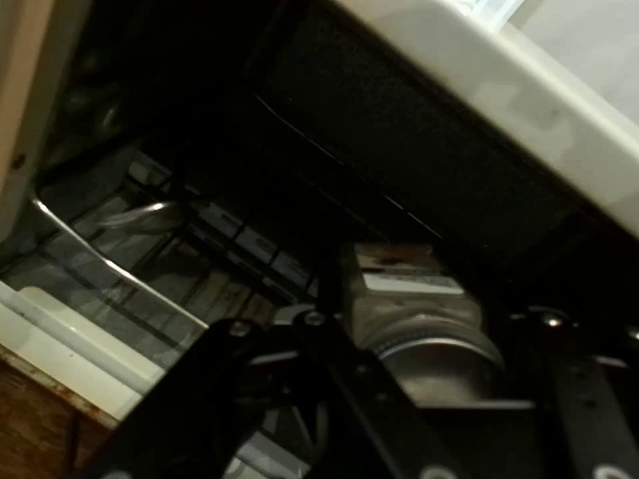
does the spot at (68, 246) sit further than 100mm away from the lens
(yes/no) yes
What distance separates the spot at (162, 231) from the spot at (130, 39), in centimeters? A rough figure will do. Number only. 11
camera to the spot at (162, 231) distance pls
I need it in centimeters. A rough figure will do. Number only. 27
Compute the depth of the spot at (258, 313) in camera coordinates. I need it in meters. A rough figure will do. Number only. 0.27
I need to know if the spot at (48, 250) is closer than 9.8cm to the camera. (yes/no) no
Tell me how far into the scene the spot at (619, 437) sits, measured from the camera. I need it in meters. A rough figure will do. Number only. 0.08
